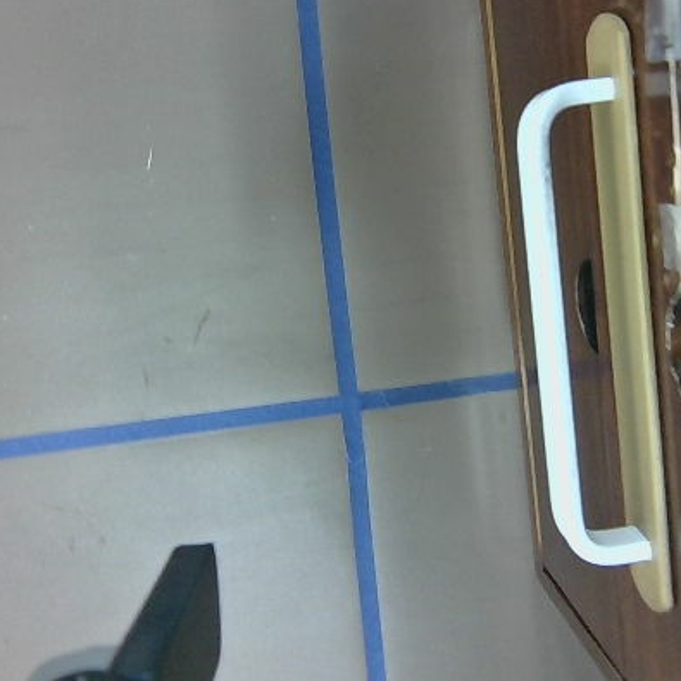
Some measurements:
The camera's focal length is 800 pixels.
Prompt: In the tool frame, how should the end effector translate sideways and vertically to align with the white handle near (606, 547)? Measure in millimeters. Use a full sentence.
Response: In the tool frame, pointing the fingers straight at the white handle near (606, 547) calls for a shift of 60 mm to the right and 51 mm down.

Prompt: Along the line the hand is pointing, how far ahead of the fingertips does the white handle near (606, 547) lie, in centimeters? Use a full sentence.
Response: The gripper's remaining advance to be level with the white handle near (606, 547) is 11.2 cm.

